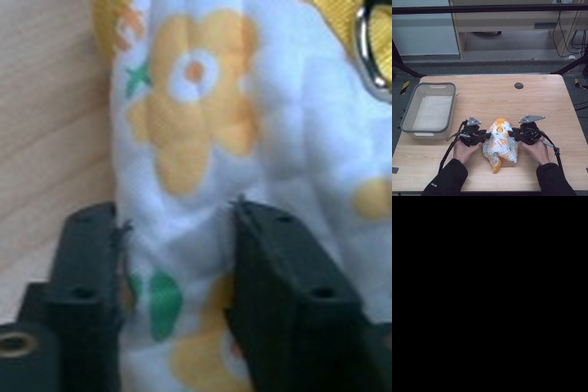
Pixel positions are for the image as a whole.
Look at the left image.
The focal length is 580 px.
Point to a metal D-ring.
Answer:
(388, 49)

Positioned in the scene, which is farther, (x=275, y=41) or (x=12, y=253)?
(x=12, y=253)

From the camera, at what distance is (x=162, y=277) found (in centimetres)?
9.1

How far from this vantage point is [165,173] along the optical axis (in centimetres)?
9.4

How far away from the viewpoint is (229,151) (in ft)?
0.318

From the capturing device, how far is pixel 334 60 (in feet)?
0.325

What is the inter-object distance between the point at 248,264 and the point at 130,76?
0.139ft

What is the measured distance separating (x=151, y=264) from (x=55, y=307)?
0.023m

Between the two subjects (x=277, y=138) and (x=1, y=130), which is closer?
(x=277, y=138)

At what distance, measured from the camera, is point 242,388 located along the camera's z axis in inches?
3.47

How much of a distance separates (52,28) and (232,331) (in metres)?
0.113

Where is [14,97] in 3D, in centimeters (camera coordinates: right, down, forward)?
(-4.8, -2.6, 15.0)

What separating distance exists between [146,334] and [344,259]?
3.2 centimetres

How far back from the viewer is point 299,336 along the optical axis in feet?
0.232

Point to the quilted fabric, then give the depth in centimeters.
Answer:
[385, 205], 9.4 centimeters

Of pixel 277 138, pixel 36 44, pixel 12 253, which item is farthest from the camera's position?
pixel 36 44

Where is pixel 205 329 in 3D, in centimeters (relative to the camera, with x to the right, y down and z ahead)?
(0.1, 2.1, 9.2)

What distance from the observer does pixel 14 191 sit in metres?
0.136

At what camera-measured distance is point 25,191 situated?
0.448 ft
